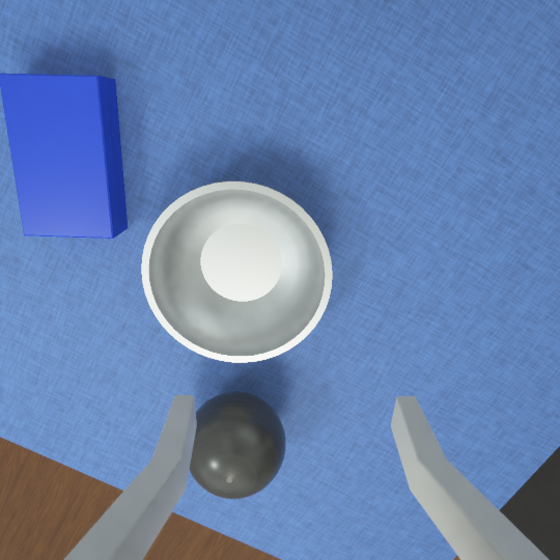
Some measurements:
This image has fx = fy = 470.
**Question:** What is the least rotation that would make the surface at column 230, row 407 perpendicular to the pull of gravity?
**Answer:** around 80 deg

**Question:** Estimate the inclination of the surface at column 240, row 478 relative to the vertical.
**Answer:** around 80 deg

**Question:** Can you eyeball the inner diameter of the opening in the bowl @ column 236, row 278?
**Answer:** around 109 mm

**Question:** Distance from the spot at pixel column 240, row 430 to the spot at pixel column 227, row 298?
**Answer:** around 89 mm

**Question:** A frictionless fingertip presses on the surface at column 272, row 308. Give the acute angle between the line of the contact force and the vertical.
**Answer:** around 28 deg

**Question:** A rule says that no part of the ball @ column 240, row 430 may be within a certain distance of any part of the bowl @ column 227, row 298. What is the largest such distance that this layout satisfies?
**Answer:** around 28 mm

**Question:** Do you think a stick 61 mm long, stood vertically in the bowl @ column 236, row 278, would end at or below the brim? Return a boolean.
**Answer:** false

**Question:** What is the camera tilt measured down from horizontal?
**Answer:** around 70 deg

